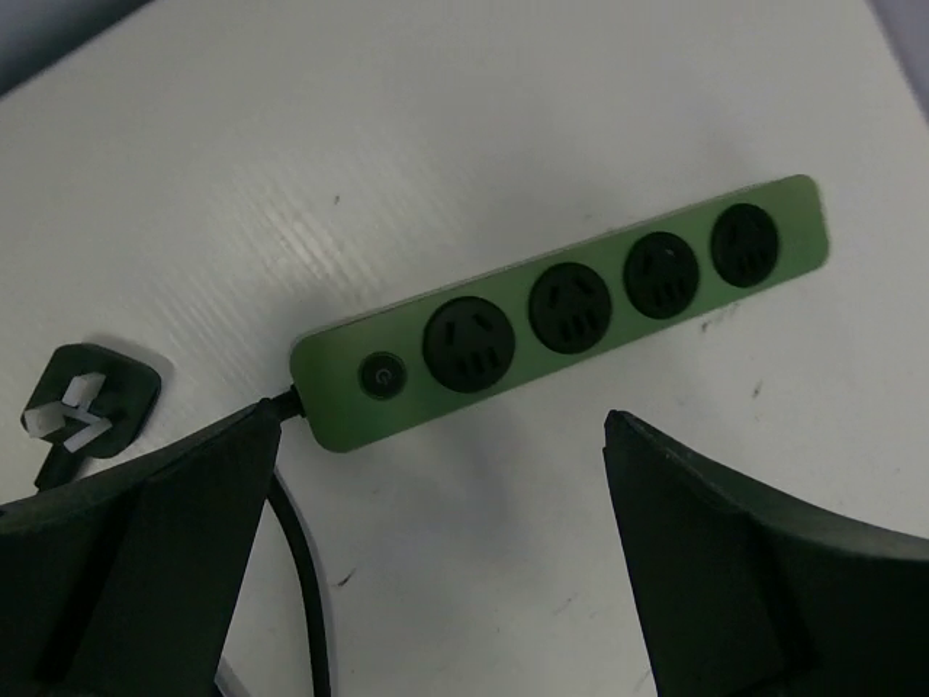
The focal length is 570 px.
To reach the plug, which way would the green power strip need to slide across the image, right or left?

Left.

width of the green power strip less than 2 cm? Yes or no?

No.

